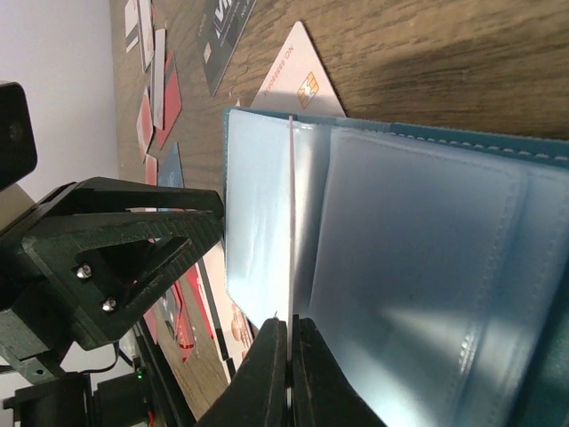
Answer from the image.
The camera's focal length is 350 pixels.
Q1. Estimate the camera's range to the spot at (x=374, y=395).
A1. approx. 3.7 inches

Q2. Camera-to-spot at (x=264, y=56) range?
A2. approx. 6.2 inches

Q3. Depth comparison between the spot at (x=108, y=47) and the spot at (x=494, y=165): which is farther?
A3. the spot at (x=108, y=47)

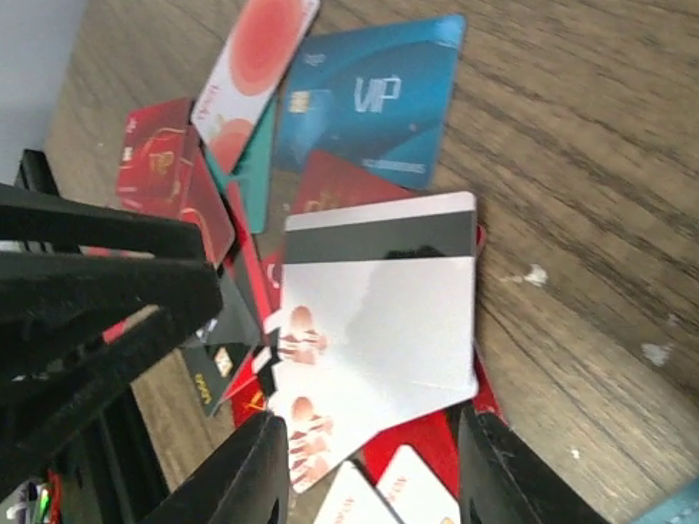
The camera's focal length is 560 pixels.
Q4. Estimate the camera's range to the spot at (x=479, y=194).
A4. approx. 6.1 inches

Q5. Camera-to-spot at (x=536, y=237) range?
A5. approx. 5.6 inches

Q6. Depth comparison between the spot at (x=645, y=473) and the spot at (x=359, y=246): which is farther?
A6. the spot at (x=359, y=246)

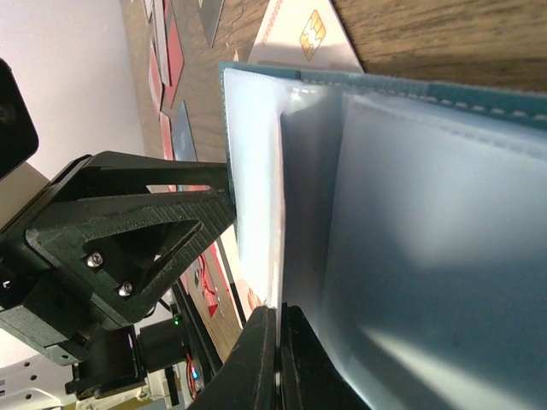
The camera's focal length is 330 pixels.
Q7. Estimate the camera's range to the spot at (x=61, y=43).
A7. approx. 22.3 inches

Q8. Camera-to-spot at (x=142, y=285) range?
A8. approx. 6.3 inches

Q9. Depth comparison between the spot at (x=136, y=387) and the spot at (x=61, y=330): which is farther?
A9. the spot at (x=136, y=387)

